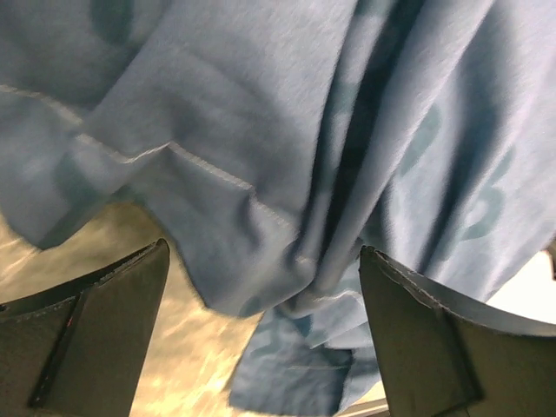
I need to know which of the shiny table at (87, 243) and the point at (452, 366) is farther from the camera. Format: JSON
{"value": "shiny table at (87, 243)"}

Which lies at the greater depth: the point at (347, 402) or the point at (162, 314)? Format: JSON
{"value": "point at (347, 402)"}

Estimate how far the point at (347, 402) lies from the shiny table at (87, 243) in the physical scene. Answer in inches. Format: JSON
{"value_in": 9.9}

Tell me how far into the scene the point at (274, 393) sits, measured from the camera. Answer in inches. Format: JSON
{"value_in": 13.1}

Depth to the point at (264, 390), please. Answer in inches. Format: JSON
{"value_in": 13.0}

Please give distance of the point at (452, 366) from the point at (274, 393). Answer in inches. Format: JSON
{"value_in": 12.0}

